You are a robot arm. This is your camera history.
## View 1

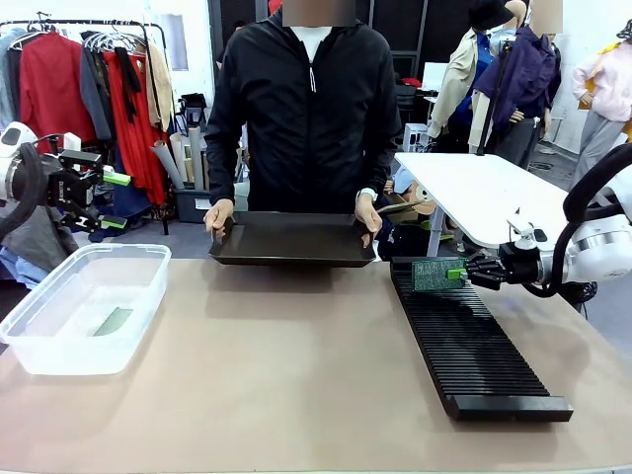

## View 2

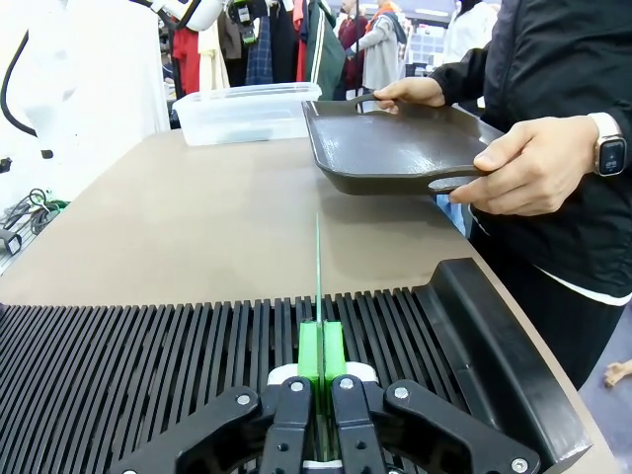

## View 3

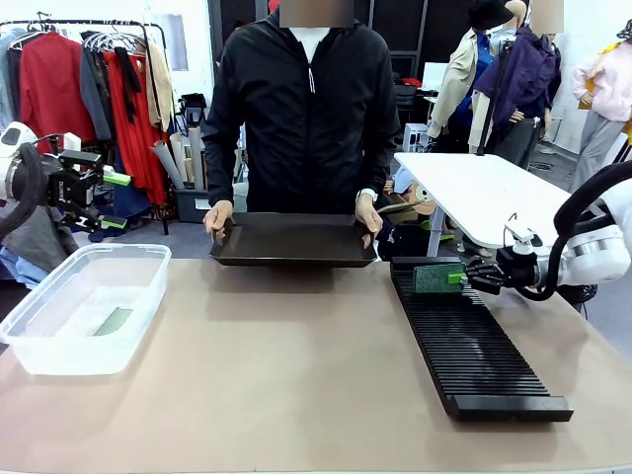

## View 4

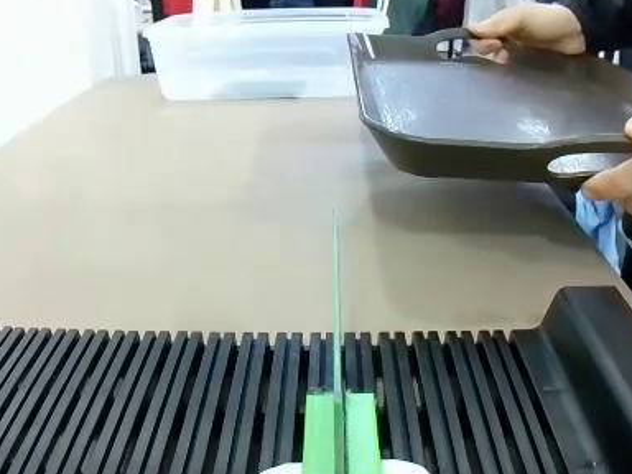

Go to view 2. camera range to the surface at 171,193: 51.2 centimeters
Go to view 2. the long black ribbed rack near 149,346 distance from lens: 23.6 centimeters
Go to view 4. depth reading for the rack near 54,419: 22.5 centimeters
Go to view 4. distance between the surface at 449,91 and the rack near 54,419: 39.9 centimeters
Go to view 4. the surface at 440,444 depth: 21.5 centimeters
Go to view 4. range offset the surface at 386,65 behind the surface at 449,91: 7.9 centimeters
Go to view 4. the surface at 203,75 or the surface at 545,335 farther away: the surface at 203,75
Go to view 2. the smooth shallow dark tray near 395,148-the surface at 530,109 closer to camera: the surface at 530,109
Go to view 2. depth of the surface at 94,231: 41.8 centimeters
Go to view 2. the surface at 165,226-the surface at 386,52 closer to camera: the surface at 165,226
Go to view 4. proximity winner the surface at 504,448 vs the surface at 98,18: the surface at 504,448
